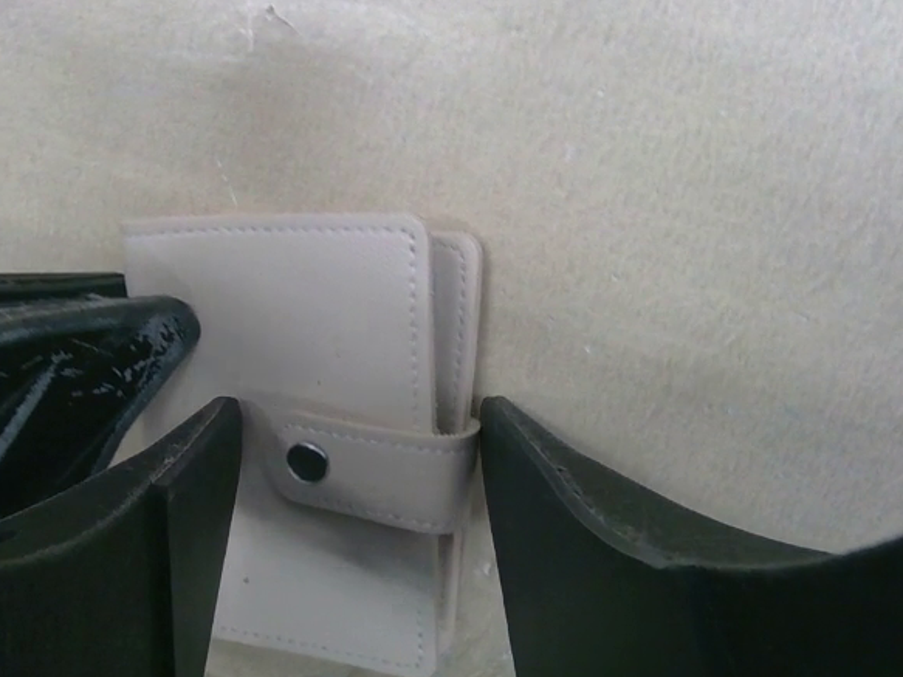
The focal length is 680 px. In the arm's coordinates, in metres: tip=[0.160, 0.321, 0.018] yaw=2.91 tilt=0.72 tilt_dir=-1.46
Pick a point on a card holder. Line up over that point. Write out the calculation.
Card holder: at (333, 299)
Going straight down, the gripper lands at: (360, 411)
Gap right in the image ≈ -0.004 m
Gap up in the image ≈ 0.026 m
Image right, in the arm's axes = (cos(yaw), sin(yaw)) = (cos(2.91), sin(2.91)) = (-0.973, 0.230)
Image up, in the arm's axes = (-sin(yaw), cos(yaw)) = (-0.230, -0.973)
Move = gap right * image right + gap up * image up = -0.004 * (-0.973, 0.230) + 0.026 * (-0.230, -0.973) = (-0.002, -0.026) m
New position = tip + move = (0.160, 0.321) + (-0.002, -0.026) = (0.158, 0.295) m
Distance to move = sqrt((-0.002)^2 + (-0.026)^2) = 0.026 m
Already lined up (within 0.02 m)? 0.026 >= 0.02, so no
